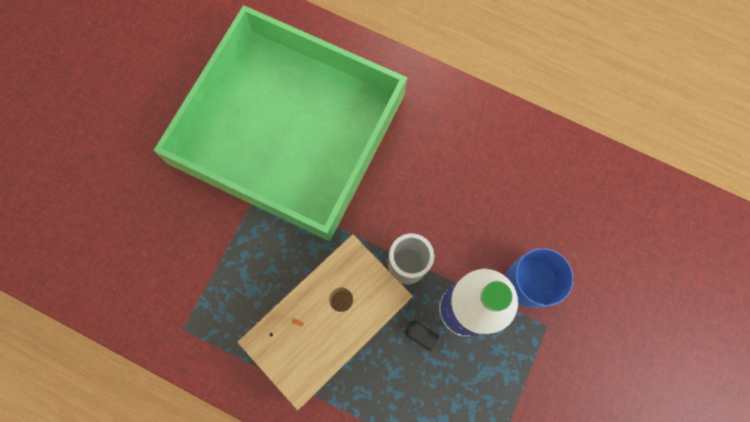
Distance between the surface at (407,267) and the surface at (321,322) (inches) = 5.7
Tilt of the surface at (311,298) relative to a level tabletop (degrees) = 0
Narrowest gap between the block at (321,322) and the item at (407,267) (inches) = 0.2
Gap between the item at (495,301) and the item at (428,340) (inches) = 0.6
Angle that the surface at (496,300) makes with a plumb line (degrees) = 90
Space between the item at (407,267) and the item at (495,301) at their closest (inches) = 1.4
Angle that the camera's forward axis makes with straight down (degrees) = 14
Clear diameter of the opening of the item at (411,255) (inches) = 1.7
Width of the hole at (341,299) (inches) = 1.2
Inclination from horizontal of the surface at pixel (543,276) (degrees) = 0
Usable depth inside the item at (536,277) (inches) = 2.2
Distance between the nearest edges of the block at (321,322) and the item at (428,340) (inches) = 0.8
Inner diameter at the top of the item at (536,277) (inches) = 2.7
